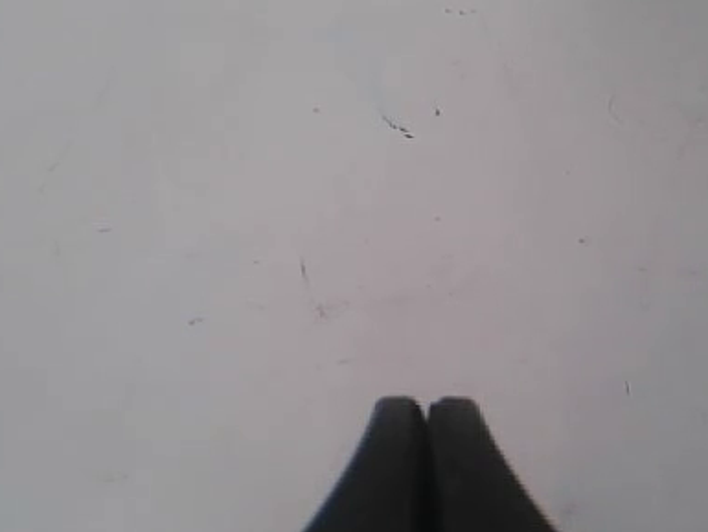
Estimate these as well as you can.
pixel (653,442) depth value: 24 cm
depth reading for pixel (672,470): 23 cm
distance from camera to pixel (302,485): 23 cm
pixel (651,232) camera range: 28 cm
depth at pixel (633,323): 26 cm
pixel (672,470) ↔ pixel (651,232) distance: 8 cm
pixel (302,485) → pixel (633,323) length: 11 cm
